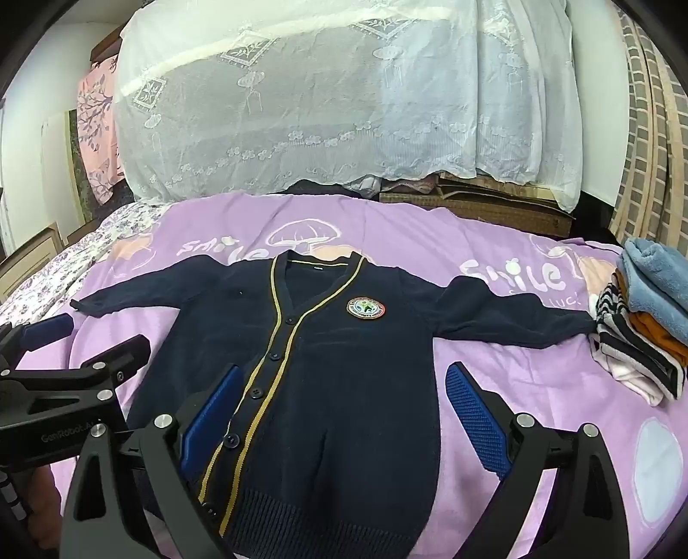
Q: Camera distance of the spot at [563, 311]? Round it.
A: 31 cm
Q: What is the distance between the camera and the spot at [475, 118]? Round it.
A: 57 cm
Q: Report the point-to-point distance between the spot at [339, 483] and the spot at [484, 485]. Round it.
A: 12 cm
Q: Which one is farther, camera-wise: the spot at [339, 483] or the spot at [207, 106]?
A: the spot at [207, 106]
Q: What distance is the spot at [484, 485] from the camera at? Round it.
A: 15 cm
Q: Which one is farther, camera-wise: the spot at [290, 106] or the spot at [415, 356]?
A: the spot at [290, 106]
